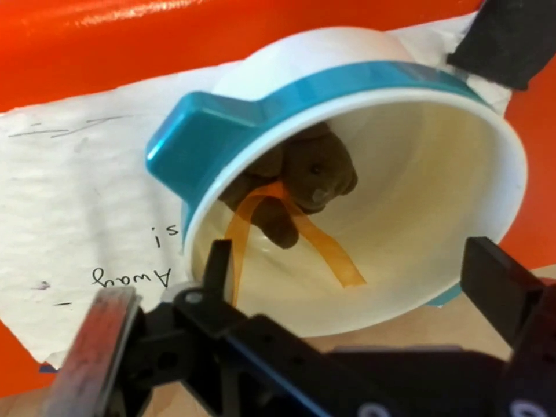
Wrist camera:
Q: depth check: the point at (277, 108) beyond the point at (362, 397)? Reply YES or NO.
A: YES
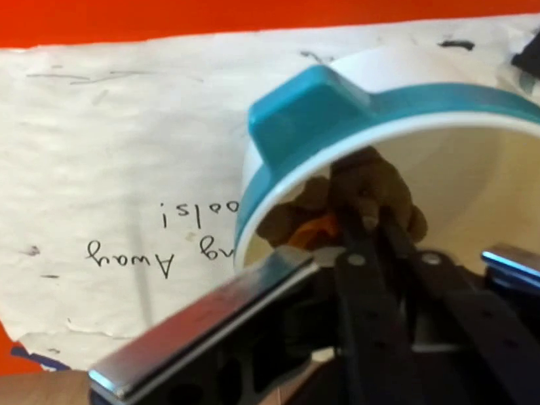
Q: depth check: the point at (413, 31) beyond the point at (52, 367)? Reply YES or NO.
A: NO
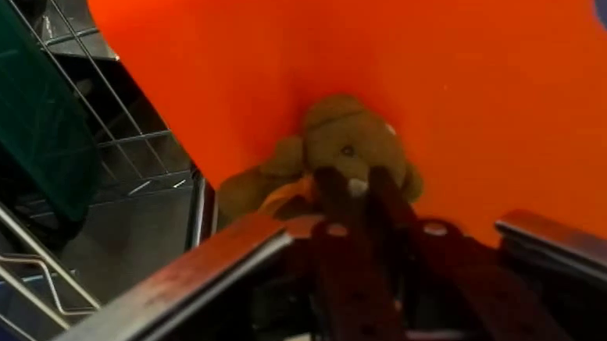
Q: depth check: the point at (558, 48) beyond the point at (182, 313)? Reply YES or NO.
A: YES
